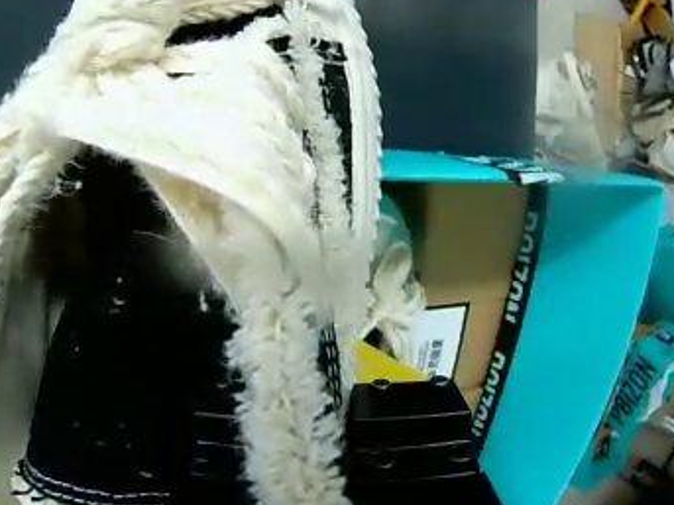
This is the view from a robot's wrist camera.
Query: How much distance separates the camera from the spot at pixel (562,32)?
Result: 1185mm
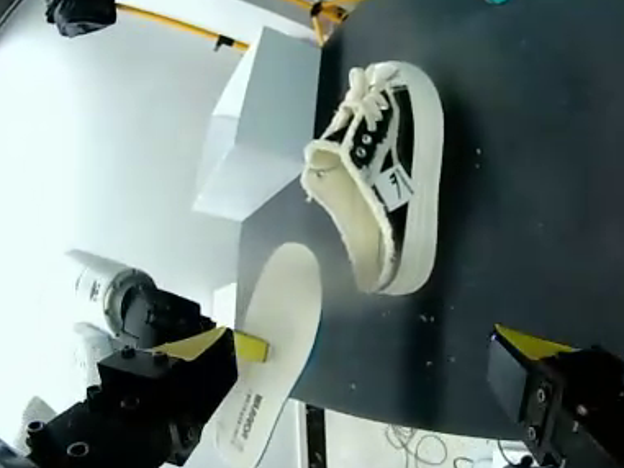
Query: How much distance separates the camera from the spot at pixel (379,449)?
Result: 1342mm
